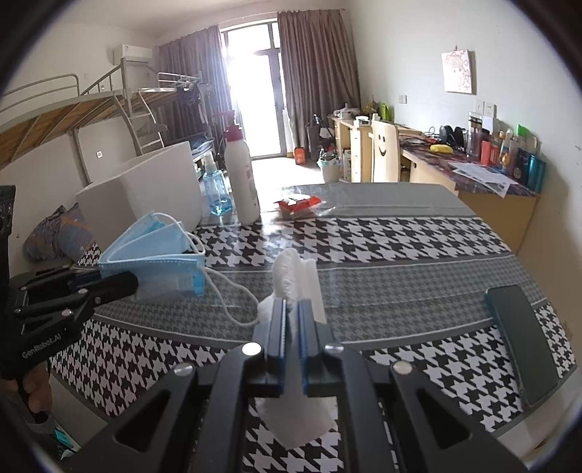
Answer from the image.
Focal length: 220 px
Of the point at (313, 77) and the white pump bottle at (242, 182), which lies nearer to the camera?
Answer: The white pump bottle at (242, 182), it seems.
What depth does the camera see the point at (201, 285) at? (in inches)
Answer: Roughly 6.2 in.
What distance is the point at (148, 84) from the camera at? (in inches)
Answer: 94.0 in from the camera.
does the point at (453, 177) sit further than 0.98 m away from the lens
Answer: no
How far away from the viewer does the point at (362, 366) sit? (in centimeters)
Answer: It's 6.6 cm away.
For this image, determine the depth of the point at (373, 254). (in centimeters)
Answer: I'd estimate 28.3 cm.
